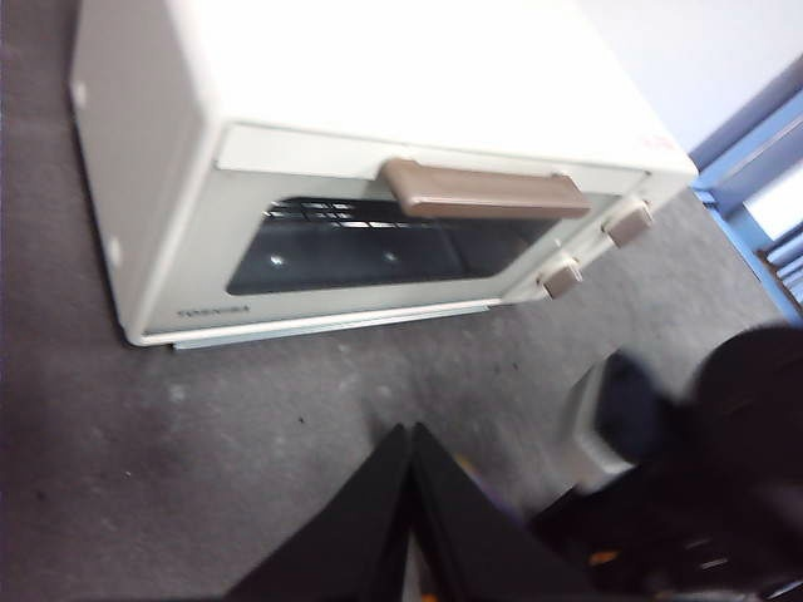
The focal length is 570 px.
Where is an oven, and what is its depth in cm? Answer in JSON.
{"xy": [375, 75], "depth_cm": 26.2}
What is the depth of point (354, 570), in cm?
7.4
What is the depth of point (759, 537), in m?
0.234
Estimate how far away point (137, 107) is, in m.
0.270
